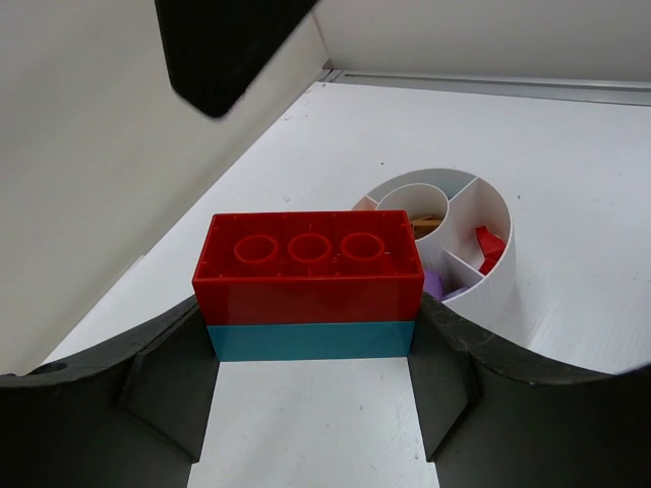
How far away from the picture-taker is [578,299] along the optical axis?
343 millimetres

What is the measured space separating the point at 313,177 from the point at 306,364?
11.50 inches

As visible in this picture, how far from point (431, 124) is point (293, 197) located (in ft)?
0.73

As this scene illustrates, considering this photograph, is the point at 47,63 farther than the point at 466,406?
Yes

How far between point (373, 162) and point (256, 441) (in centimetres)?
38.0

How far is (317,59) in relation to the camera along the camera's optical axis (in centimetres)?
81.4

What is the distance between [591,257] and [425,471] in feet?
0.79

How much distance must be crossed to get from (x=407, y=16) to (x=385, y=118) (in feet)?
0.59

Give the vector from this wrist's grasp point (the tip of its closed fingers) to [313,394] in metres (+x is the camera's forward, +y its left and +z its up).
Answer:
(0.238, 0.008, -0.126)

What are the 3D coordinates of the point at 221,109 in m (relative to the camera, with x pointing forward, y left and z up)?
(0.086, 0.023, 0.030)

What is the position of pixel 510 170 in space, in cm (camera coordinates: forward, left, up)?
(45.6, -21.0, 9.2)

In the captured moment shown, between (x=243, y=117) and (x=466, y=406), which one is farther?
(x=243, y=117)

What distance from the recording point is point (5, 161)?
0.50 m

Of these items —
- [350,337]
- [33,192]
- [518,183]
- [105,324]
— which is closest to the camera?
[350,337]

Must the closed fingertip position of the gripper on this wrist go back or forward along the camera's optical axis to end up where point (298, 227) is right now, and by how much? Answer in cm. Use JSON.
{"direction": "back", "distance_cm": 2.5}

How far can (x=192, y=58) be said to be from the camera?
0.08 m

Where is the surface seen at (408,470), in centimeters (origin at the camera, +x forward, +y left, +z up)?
(31.7, -6.4, -17.7)

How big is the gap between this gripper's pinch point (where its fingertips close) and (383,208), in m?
0.20

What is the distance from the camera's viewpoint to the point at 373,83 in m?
0.72

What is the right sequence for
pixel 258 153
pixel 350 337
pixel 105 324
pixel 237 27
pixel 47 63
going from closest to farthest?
pixel 237 27 → pixel 350 337 → pixel 47 63 → pixel 105 324 → pixel 258 153

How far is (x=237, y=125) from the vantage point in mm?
728

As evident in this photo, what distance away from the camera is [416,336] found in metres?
0.12

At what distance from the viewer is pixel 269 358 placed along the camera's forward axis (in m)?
0.13

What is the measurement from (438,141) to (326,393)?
0.35 m

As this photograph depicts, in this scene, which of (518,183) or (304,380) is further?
(518,183)

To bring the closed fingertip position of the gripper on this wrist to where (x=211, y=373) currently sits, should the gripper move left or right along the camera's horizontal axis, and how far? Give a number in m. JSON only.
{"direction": "left", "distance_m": 0.032}

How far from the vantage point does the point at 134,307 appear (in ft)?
1.89
